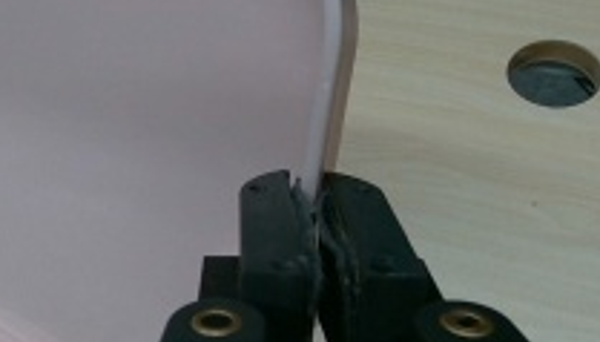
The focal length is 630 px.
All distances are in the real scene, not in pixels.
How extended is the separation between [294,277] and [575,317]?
244 millimetres

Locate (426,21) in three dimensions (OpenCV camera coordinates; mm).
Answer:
(77, -92, 394)

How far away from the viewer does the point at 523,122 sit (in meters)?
0.343

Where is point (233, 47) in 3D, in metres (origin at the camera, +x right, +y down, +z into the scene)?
(-0.016, -0.030, 0.149)

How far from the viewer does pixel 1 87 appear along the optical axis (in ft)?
0.602

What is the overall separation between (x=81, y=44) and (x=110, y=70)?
1.2 centimetres

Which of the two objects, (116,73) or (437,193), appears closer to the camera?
(116,73)

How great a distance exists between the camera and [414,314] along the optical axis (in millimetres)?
75

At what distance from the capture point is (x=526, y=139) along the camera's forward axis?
0.337m

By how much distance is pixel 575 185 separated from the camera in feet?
1.044

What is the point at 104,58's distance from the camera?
16.9cm

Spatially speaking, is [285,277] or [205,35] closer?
[285,277]

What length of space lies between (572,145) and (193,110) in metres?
0.238

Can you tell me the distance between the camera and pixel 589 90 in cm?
35.4

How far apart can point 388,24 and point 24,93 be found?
0.874ft

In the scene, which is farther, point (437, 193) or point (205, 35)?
point (437, 193)

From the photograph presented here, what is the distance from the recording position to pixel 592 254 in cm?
29.8
